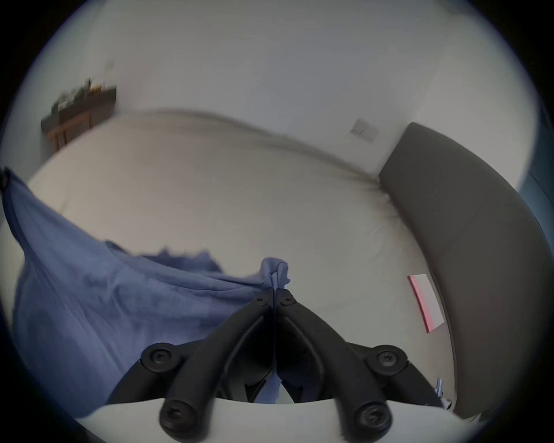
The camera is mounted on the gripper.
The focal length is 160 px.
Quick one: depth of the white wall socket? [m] 0.845 meters
